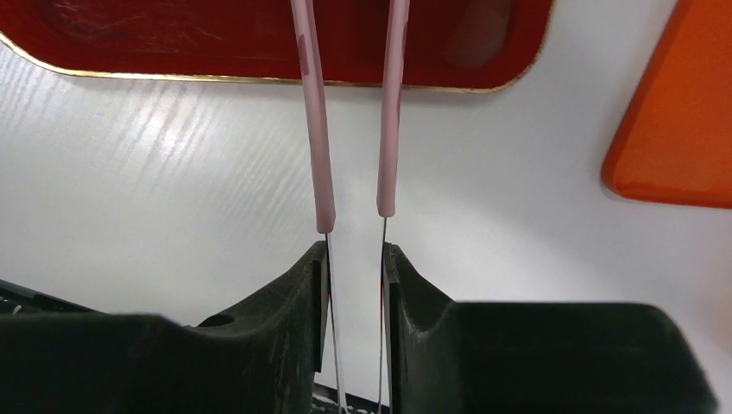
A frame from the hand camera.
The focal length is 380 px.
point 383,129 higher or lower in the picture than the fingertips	Higher.
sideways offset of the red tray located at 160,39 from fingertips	Left: 9 centimeters.
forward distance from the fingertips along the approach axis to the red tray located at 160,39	8 centimeters.
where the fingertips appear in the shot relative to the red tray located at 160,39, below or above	Below.
